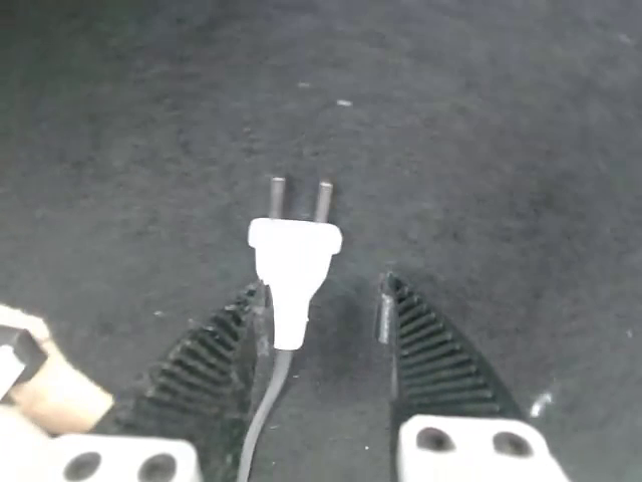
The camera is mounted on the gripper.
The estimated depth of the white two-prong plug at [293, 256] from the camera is 12.3 centimetres.
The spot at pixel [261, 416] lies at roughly 16.5 centimetres from the camera.
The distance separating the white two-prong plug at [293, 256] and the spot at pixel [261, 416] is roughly 7.4 centimetres.
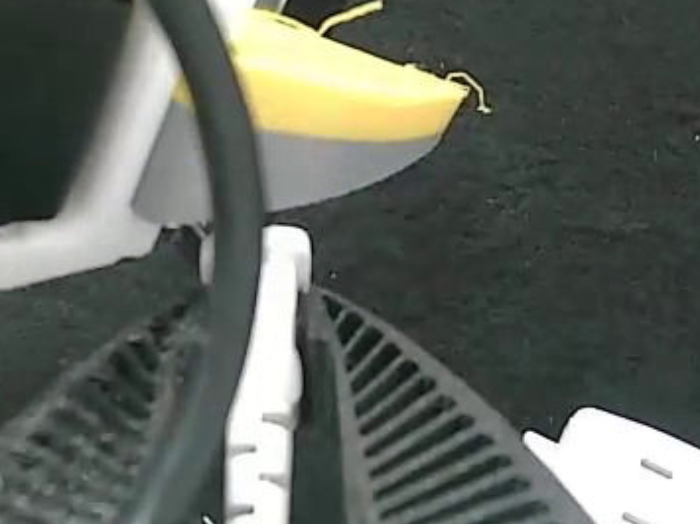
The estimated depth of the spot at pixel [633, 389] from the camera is 21.2 centimetres.
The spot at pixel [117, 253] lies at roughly 11.2 centimetres from the camera.
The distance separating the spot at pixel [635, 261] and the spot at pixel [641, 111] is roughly 5.0 centimetres.
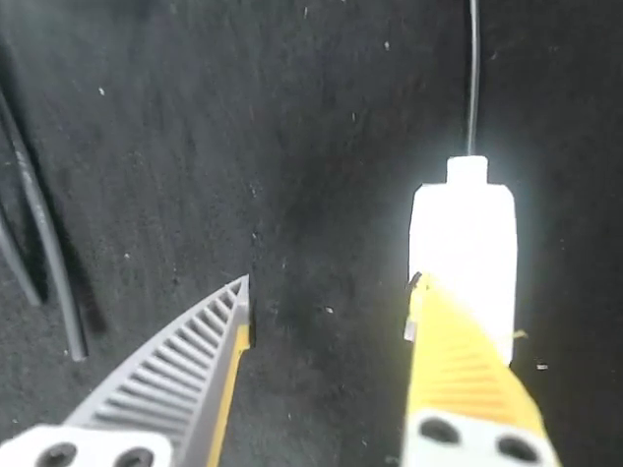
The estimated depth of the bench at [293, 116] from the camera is 13.7 centimetres.
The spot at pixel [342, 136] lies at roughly 13.9 centimetres from the camera.
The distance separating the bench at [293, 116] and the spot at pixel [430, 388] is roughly 8.7 centimetres.
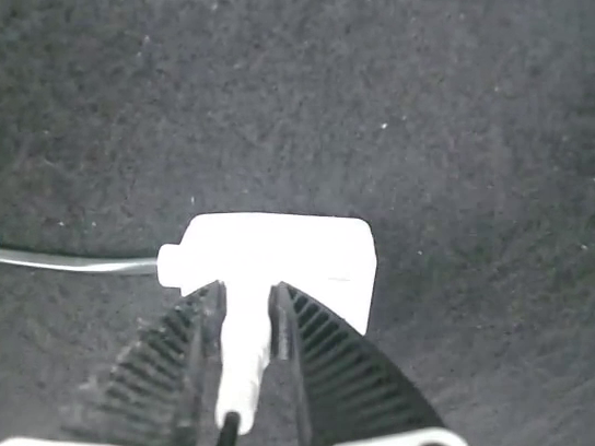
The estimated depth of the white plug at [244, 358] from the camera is 11.6 centimetres.
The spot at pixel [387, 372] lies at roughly 9.6 centimetres from the camera.
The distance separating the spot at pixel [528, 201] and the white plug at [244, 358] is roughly 7.9 centimetres.
